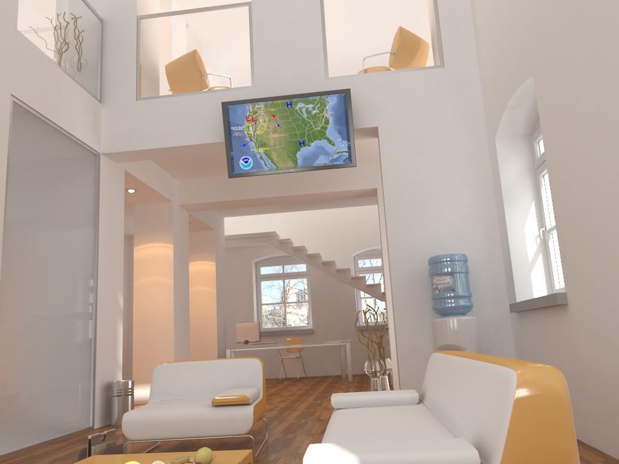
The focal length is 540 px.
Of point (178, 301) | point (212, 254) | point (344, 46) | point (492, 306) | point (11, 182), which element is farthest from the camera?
point (212, 254)

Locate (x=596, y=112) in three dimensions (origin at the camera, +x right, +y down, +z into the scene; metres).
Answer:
(1.61, -0.67, 3.01)

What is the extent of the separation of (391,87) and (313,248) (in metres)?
6.63

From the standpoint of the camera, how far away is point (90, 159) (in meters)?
5.91

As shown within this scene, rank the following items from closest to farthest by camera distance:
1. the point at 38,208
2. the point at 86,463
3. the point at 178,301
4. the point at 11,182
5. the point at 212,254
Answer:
the point at 86,463, the point at 11,182, the point at 38,208, the point at 178,301, the point at 212,254

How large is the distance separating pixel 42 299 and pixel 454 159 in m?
4.24

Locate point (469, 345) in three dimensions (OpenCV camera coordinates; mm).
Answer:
(1439, 1025, 4824)

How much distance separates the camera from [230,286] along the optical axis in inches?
480

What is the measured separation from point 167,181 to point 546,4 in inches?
234

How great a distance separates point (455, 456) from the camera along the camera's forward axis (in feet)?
5.23

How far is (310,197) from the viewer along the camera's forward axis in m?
8.50

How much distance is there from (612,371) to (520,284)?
197cm

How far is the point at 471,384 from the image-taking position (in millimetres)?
2122

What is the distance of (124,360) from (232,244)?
11.8ft

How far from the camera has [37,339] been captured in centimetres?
473

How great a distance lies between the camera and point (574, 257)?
11.5ft

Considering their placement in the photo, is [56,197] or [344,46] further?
[344,46]

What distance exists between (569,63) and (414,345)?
9.82 ft

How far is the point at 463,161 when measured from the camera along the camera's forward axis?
18.4 feet

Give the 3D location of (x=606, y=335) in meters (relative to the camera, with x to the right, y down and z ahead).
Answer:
(1.72, 0.60, 3.11)

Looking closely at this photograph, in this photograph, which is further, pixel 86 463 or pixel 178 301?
pixel 178 301

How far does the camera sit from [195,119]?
19.9 feet

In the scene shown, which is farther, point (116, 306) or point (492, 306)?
point (116, 306)
